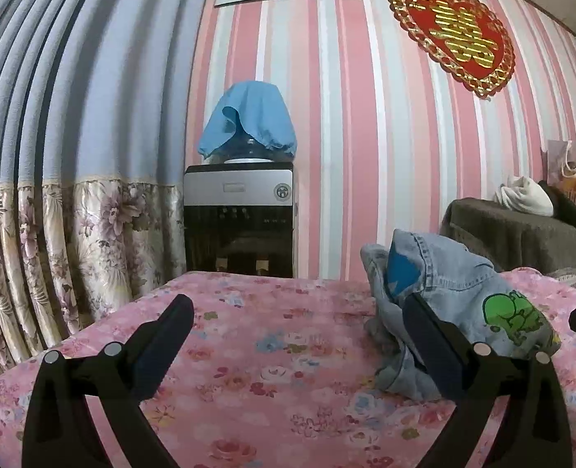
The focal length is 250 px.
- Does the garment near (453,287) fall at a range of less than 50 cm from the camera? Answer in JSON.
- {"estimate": true}
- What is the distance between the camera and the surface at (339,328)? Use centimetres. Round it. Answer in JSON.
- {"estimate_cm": 36}
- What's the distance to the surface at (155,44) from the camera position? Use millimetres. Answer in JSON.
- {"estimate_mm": 632}
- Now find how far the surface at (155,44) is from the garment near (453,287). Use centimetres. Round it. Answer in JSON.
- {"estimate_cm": 107}
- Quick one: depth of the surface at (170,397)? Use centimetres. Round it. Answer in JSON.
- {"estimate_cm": 20}
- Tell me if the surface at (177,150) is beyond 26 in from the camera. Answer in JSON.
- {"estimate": true}
